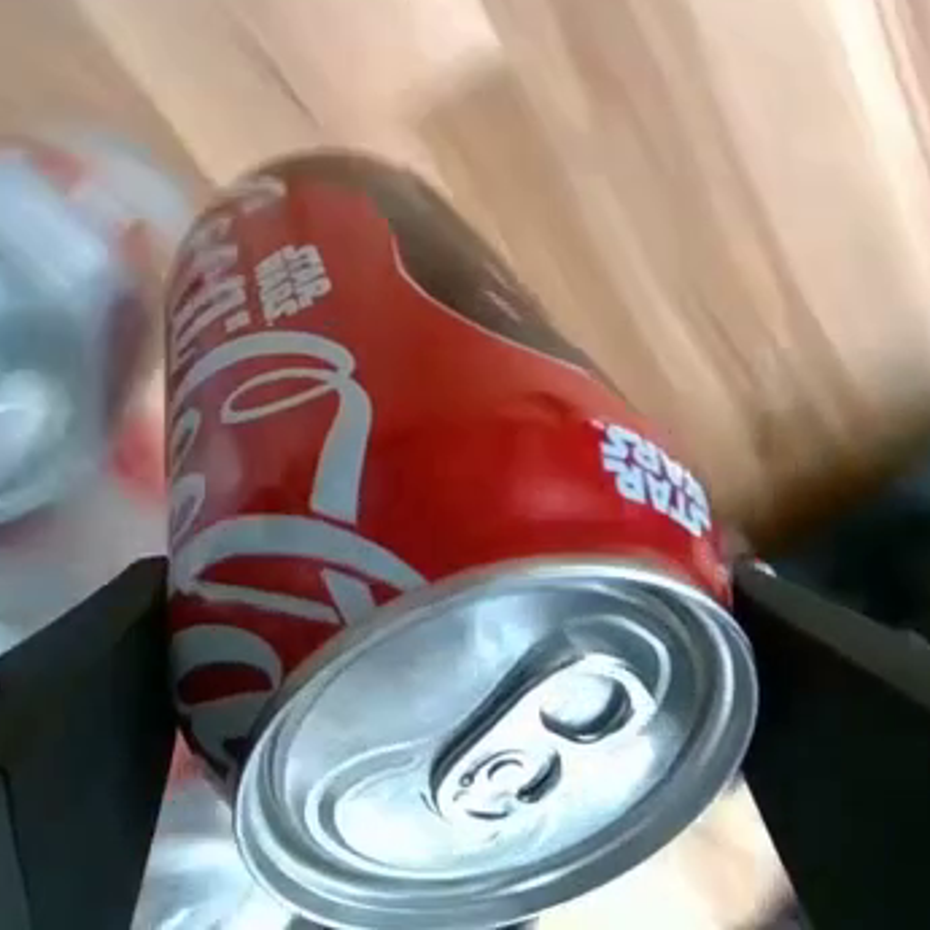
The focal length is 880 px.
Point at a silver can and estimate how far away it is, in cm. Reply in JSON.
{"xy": [502, 742], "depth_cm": 8.9}
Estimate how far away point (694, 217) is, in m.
0.269
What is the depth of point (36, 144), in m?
0.236
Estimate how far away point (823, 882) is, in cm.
8.2
